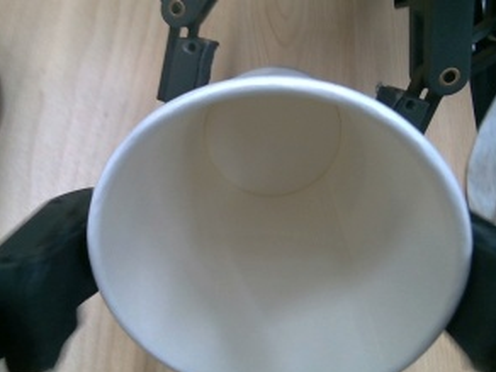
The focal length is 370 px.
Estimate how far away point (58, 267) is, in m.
0.07
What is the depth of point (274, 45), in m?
0.22
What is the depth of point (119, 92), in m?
0.20
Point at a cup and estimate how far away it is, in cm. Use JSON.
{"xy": [281, 242], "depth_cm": 11.9}
